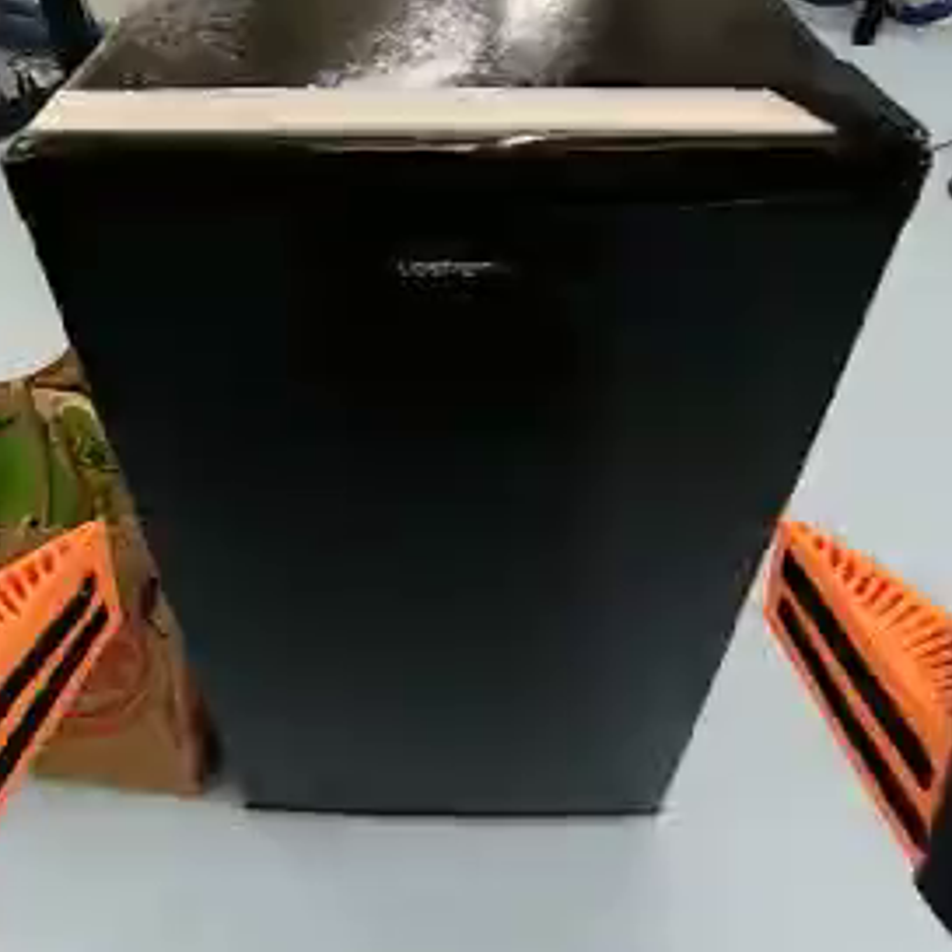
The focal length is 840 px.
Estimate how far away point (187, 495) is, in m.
0.560
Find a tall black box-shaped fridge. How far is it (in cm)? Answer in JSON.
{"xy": [463, 253], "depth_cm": 43.1}
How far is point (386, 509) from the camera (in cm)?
56.4
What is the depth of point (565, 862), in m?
0.864
